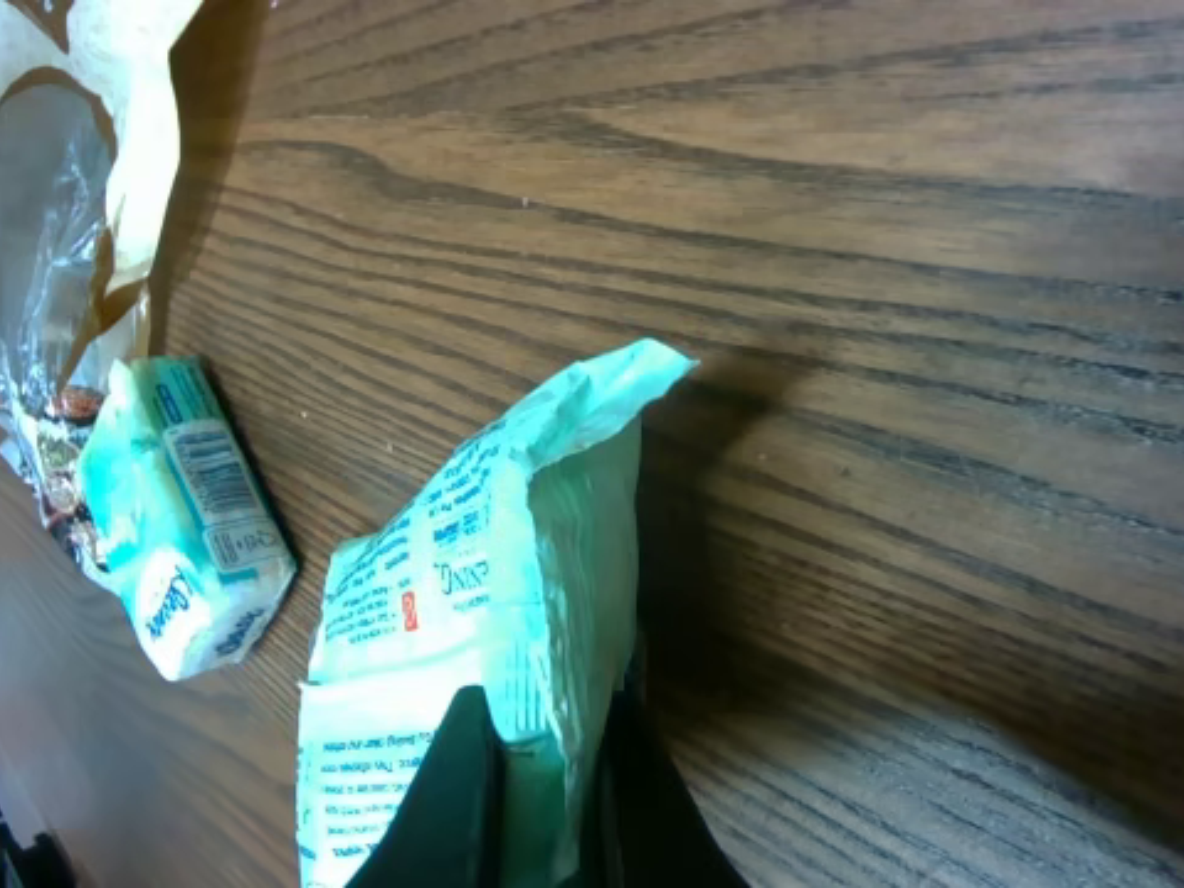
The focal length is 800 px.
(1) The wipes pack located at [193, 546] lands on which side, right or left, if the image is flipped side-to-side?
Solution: right
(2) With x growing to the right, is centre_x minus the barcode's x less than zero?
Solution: no
